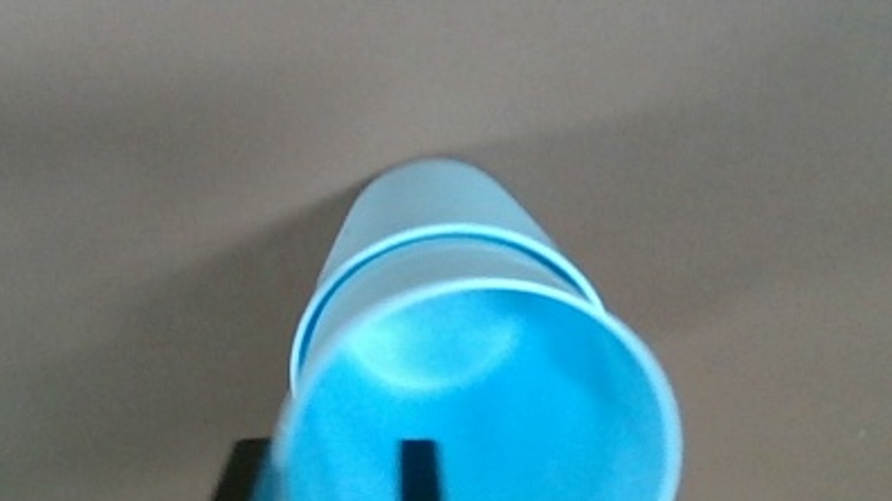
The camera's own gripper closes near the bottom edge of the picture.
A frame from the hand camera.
Distance the end effector must still advance to draw level with the light-blue cup at (x=479, y=441) in centimeters? Tell me briefly. Roughly 5.8 cm.
State whether the light-blue cup at (x=479, y=441) appears left or right of the gripper. Answer in a sentence. For the light-blue cup at (x=479, y=441), it's right.
